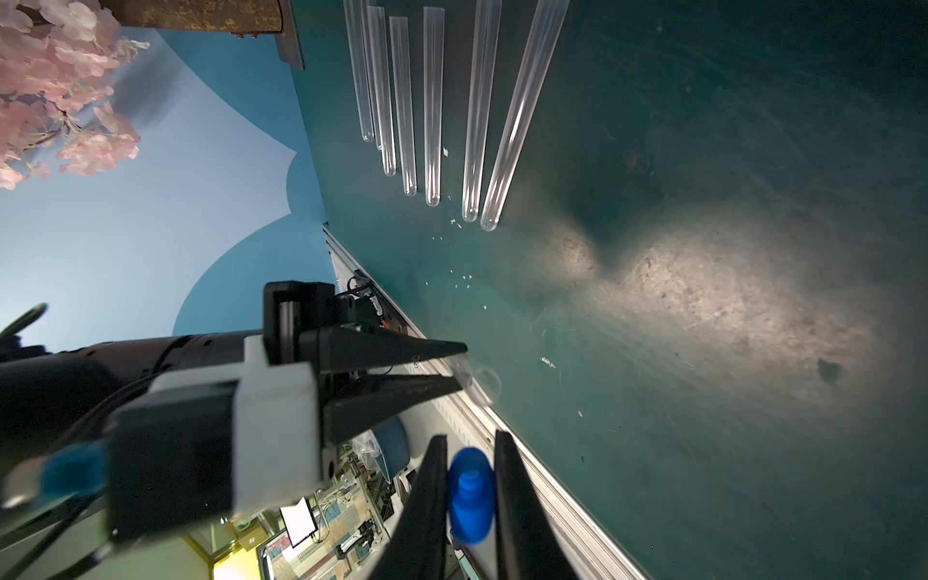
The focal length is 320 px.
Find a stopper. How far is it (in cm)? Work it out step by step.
Pixel: (469, 497)
Endpoints: (448, 497), (494, 497)
Apparent size = 494 - 448 = 46 px
Actual size ~ 1.1 cm
Distance from the camera = focal length * actual size / apparent size = 320 * 1.1 / 46 = 7.7 cm
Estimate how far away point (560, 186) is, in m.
0.203
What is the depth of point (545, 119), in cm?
19.6
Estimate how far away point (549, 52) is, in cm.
18.1
